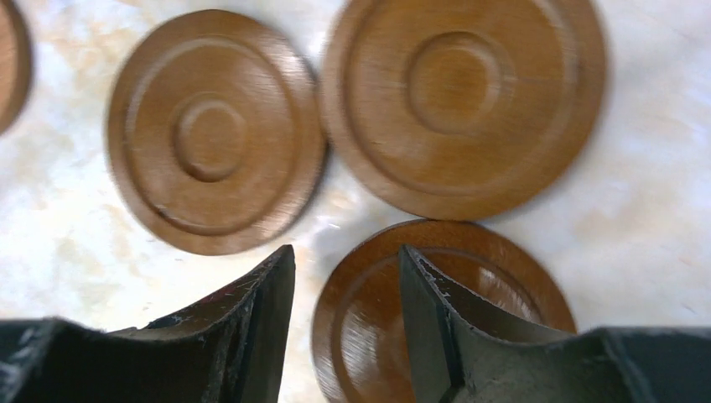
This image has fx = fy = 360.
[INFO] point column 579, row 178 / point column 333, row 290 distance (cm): 11.1
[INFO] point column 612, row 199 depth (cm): 14.2
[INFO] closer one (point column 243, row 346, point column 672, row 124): point column 243, row 346
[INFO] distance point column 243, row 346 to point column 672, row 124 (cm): 16.8
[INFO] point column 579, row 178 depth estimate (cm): 14.4
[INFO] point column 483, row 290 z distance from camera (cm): 14.4
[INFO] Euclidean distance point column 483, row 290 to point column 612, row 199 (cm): 6.3
